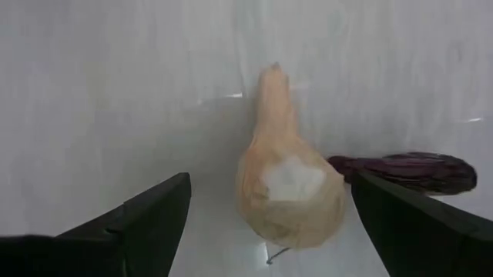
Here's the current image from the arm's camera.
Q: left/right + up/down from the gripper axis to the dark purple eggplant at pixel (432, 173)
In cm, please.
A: Right 7.2 centimeters, up 0.3 centimeters.
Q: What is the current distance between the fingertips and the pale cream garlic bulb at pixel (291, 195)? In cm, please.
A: Around 2.6 centimeters.
